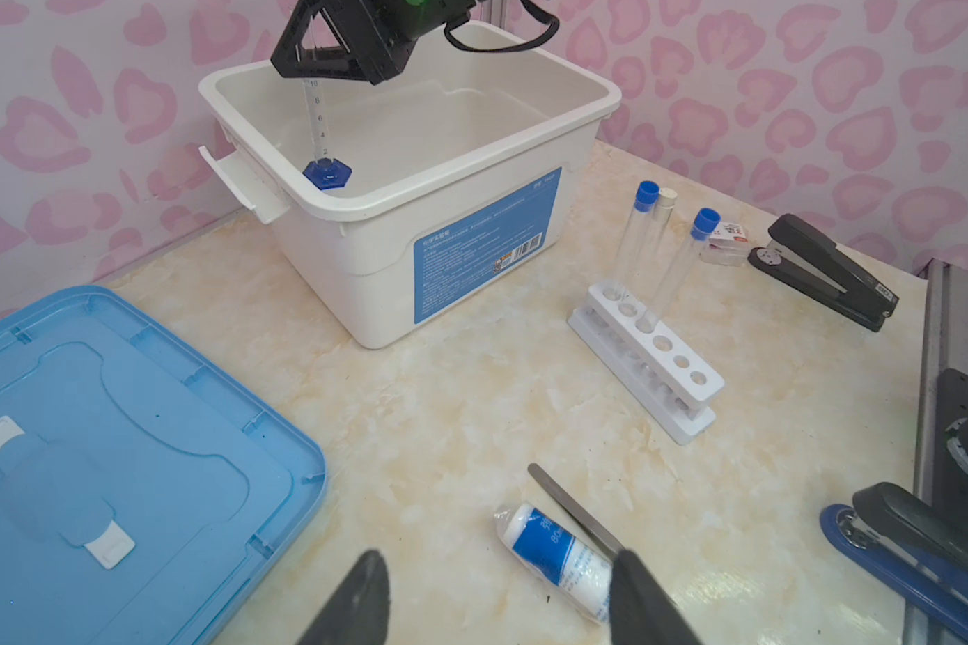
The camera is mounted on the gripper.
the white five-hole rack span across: 6 centimetres.
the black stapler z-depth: 57 centimetres.
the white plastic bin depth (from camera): 35 centimetres.
